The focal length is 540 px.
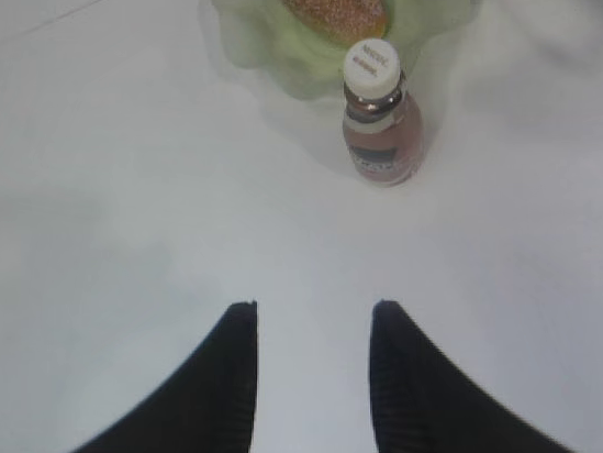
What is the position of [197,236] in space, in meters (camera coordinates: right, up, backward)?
(-0.092, -0.009, -0.479)

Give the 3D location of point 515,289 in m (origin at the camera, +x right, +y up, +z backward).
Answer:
(0.161, -0.047, -0.411)

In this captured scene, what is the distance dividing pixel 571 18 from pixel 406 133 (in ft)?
0.680

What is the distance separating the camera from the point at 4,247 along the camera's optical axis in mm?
522

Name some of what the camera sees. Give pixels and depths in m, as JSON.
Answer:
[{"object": "coffee", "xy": [381, 118], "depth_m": 0.334}]

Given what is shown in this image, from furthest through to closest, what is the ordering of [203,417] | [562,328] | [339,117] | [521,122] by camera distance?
1. [339,117]
2. [521,122]
3. [562,328]
4. [203,417]

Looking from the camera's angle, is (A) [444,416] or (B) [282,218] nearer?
(A) [444,416]

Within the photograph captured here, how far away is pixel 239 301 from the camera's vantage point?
457mm

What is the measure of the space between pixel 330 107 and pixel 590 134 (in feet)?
0.689

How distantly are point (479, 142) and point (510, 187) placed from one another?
0.044 m

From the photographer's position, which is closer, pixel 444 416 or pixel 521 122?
pixel 444 416

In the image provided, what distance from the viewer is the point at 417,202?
44.1cm

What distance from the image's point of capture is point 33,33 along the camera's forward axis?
57.0cm

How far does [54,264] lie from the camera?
50.5 centimetres

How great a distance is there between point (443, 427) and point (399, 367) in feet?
0.059

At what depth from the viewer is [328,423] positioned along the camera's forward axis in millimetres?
422

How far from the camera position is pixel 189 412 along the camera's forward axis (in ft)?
0.254

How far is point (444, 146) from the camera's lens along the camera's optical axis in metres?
0.446
